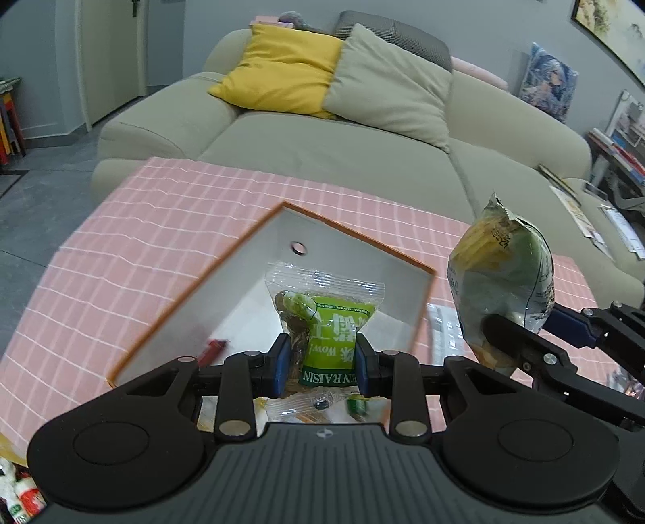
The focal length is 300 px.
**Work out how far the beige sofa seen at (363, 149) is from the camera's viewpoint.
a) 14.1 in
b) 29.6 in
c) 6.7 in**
b

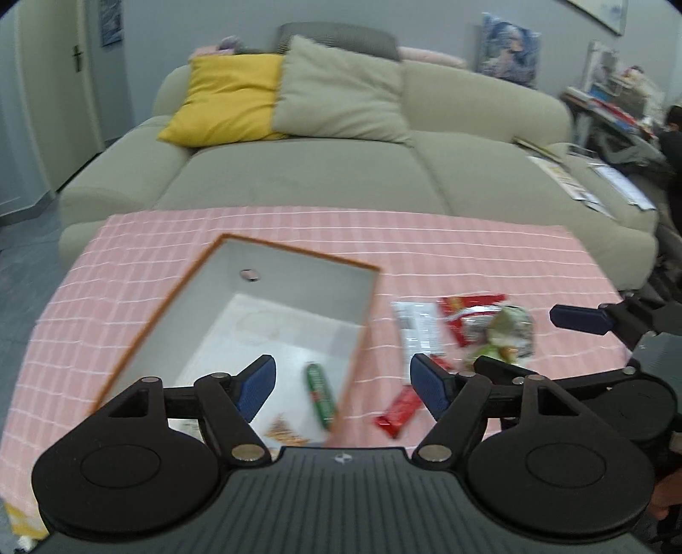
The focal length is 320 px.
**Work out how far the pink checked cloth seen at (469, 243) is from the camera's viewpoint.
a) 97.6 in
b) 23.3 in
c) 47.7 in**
b

